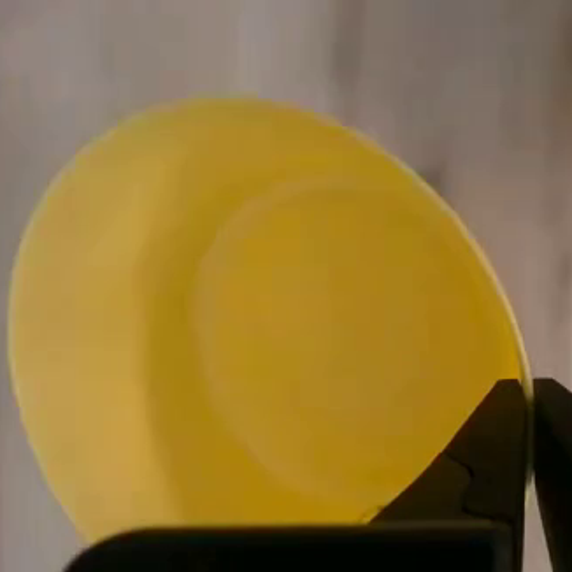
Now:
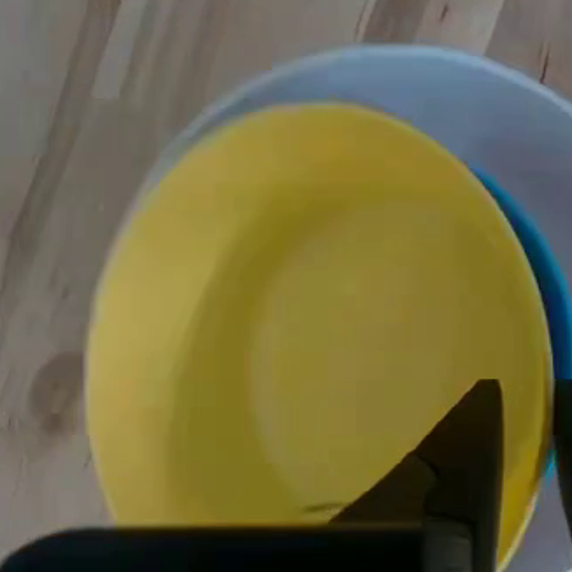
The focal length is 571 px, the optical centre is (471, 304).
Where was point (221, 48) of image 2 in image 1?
out of view
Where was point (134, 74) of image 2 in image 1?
out of view
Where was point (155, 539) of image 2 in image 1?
on the gripper
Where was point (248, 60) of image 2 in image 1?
out of view
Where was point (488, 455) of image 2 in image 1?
on the gripper
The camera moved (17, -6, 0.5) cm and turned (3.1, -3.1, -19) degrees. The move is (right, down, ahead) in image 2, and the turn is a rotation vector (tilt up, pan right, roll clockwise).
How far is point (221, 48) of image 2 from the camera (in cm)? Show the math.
Match in image 1: out of view, so can't triangulate
Depth by eye ≈ 21.4 cm
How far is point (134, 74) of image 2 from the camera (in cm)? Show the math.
Match in image 1: out of view, so can't triangulate
Depth by eye ≈ 21.4 cm
